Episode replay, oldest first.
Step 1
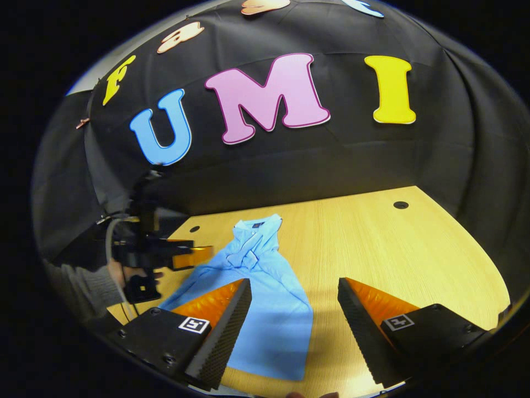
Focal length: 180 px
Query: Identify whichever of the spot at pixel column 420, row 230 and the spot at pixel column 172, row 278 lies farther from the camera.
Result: spot at pixel column 172, row 278
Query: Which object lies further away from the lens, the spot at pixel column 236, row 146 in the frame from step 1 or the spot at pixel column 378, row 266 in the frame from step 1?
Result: spot at pixel column 236, row 146 in the frame from step 1
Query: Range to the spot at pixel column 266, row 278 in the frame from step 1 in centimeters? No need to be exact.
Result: 36
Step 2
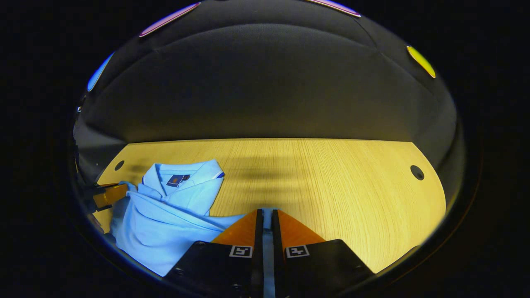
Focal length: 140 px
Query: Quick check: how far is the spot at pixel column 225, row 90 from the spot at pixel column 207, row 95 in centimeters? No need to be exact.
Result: 3
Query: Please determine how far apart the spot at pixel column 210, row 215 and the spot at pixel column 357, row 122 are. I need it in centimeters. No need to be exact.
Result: 31
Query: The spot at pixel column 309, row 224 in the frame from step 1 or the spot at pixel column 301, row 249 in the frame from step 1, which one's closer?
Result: spot at pixel column 301, row 249 in the frame from step 1
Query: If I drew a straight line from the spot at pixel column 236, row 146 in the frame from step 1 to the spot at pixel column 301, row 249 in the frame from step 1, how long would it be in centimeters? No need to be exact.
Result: 43
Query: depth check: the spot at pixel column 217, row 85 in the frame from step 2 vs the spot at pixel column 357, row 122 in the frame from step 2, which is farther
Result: spot at pixel column 357, row 122 in the frame from step 2
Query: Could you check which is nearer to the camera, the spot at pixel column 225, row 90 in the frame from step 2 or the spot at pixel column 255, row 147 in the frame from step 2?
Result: spot at pixel column 225, row 90 in the frame from step 2
